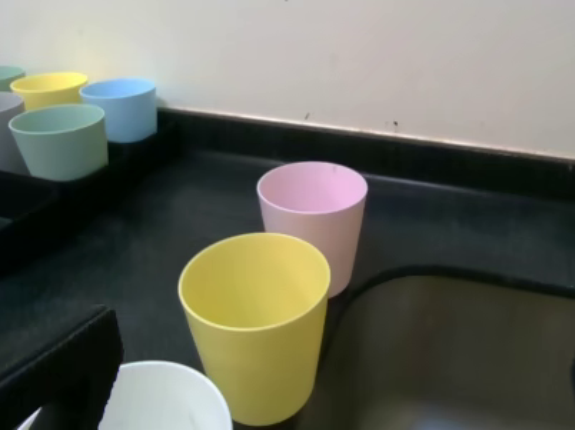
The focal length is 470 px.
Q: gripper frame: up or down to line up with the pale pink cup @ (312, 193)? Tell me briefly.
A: The gripper should go down.
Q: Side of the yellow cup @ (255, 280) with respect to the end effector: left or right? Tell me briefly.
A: Confirmed: left.
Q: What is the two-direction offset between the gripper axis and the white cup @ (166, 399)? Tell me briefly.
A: Roughly 92 mm to the left and 132 mm down.
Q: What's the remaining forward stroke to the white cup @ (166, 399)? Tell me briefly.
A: I'd say 82 mm.
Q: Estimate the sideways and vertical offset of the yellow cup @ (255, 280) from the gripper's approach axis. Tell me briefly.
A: You'd move 56 mm to the left and 105 mm down.
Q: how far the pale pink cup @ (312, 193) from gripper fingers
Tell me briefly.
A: Close to 259 mm.
